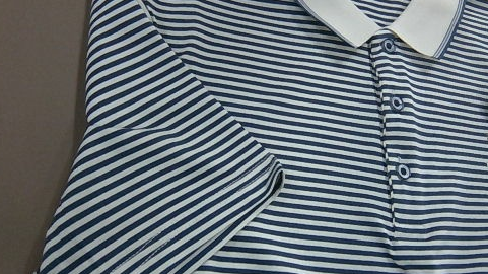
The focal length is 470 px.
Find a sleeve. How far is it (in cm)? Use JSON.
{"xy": [168, 177], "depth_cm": 27.6}
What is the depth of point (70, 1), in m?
0.30
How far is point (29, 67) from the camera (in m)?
0.28
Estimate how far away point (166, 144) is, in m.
0.28
